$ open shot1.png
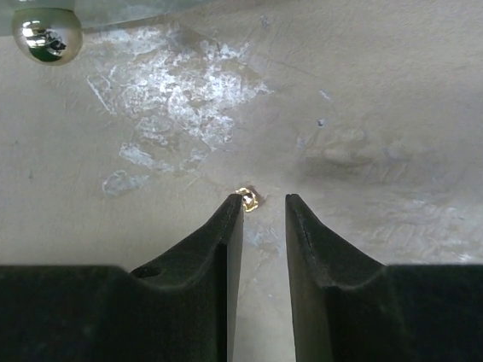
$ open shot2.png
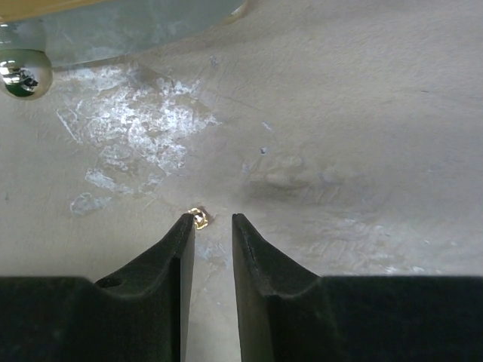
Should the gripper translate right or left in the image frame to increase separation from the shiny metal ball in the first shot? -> Right
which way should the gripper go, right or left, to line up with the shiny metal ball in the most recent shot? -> Left
